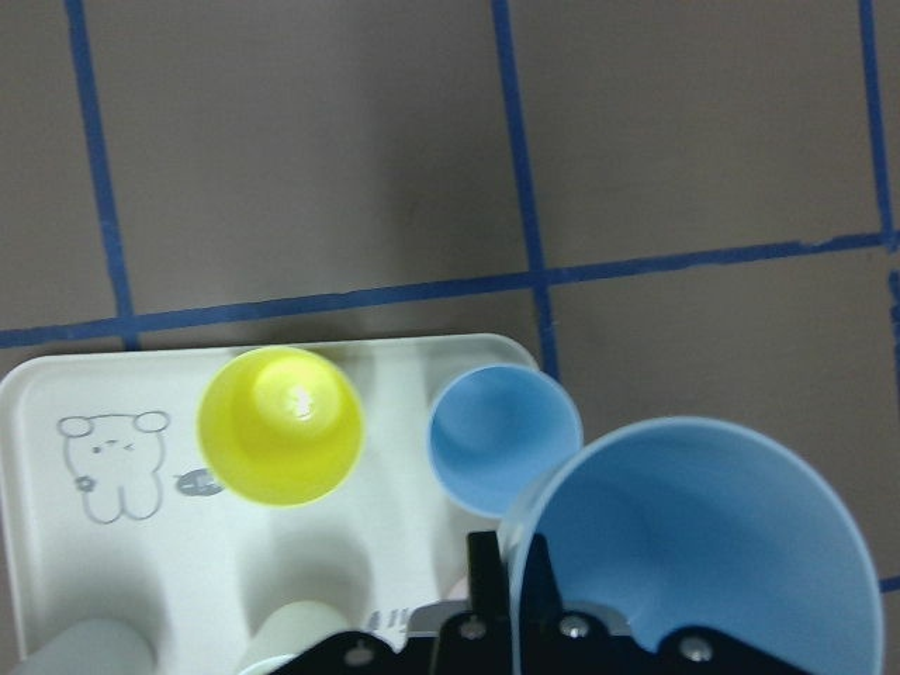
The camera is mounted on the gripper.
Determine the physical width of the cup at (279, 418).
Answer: About 7.5 centimeters across.
